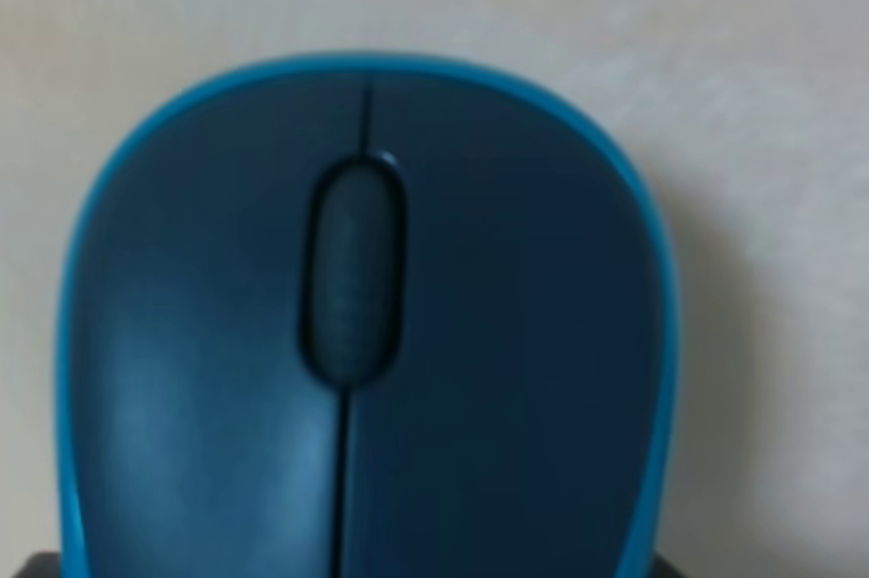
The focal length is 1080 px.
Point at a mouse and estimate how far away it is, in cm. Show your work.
Location: (369, 326)
Endpoints: (58, 416), (671, 416)
Span in the image = 671 − 58 = 613 px
True span ≈ 5.7 cm
Distance = focal length × true span / span in the image = 1080 × 5.7 / 613 = 10.0 cm
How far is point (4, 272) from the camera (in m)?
0.158
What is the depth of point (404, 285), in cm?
9.8
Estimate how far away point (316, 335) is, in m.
0.097
